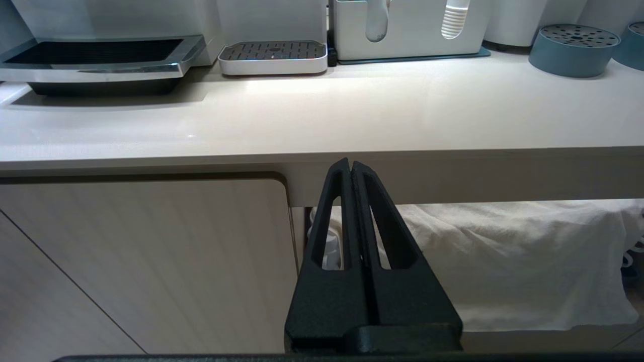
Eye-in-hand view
Is the spot at pixel [209, 199] at less than 0.23 m from the camera? True or false?
False
Who is nearer to the camera, the spot at pixel [584, 197] or the spot at pixel [596, 241]?
The spot at pixel [584, 197]
From the camera, how far is the spot at pixel [143, 183]? In meters, please. No need to be exact.
Roughly 0.43 m
distance from camera to the spot at pixel [467, 172]? In meters, please. No need to be exact.
Roughly 0.44 m
